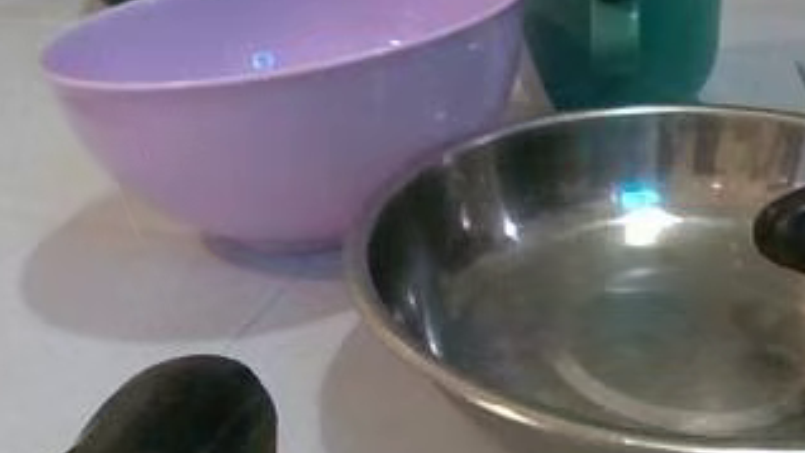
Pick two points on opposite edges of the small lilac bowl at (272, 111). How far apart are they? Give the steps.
Actual size ≈ 12.0 cm
Edge pixels: (87, 144), (516, 68)
Apparent size = sqrt((516 - 87)^2 + (144 - 68)^2) = 436 px
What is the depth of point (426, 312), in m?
0.247
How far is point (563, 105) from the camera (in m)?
0.363
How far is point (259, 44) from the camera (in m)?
0.359
